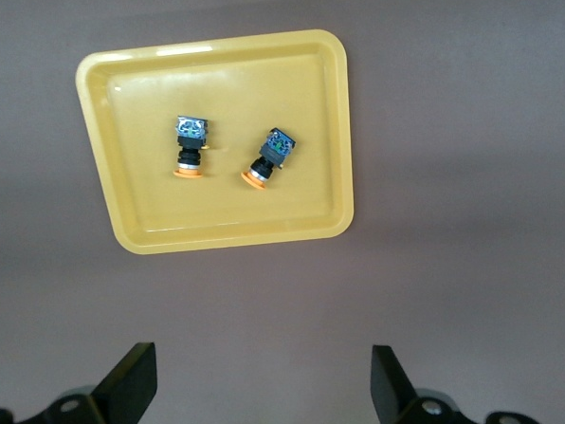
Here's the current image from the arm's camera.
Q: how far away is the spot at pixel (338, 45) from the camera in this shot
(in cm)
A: 44.4
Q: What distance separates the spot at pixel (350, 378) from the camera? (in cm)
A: 61.4
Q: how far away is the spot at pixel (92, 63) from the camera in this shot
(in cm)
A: 45.1
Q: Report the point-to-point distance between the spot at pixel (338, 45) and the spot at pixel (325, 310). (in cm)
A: 38.1
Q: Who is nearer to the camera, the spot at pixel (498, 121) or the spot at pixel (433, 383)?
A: spot at pixel (498, 121)
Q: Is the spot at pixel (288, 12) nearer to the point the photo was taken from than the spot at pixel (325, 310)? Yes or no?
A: Yes
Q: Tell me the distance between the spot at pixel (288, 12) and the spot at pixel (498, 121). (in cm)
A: 31.3
